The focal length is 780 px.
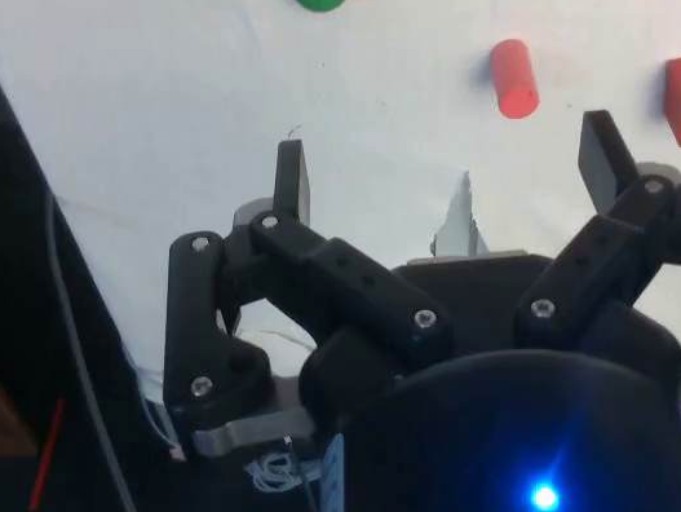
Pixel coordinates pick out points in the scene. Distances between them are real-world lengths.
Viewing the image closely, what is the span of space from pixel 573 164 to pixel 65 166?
1.448ft

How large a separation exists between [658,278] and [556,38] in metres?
0.310

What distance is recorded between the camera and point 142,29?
0.590 metres

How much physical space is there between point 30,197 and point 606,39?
117.1 centimetres

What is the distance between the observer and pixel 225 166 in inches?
27.08

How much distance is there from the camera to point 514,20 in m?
0.574

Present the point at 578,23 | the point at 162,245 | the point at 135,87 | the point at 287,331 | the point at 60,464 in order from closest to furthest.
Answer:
the point at 578,23 < the point at 135,87 < the point at 162,245 < the point at 287,331 < the point at 60,464

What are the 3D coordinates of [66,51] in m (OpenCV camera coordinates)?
(-0.210, -0.157, 0.607)

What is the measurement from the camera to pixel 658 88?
2.018ft

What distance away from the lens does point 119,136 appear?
668mm

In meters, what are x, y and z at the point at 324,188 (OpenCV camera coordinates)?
(-0.014, -0.061, 0.704)

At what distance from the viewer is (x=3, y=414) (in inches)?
44.21

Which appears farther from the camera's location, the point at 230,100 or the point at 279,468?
the point at 279,468

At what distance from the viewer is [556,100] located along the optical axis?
0.625m

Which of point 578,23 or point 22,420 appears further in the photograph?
point 22,420

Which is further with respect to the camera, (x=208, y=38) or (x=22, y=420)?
(x=22, y=420)

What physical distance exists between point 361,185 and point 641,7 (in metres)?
0.266

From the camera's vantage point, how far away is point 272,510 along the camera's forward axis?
1061 mm

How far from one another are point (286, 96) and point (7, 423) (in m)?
0.763

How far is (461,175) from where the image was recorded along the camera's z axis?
27.07 inches

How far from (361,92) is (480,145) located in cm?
11.4

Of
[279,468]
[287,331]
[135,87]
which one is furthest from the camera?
[279,468]

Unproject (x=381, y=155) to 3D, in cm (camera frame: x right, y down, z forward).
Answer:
(3.6, -8.6, 67.4)
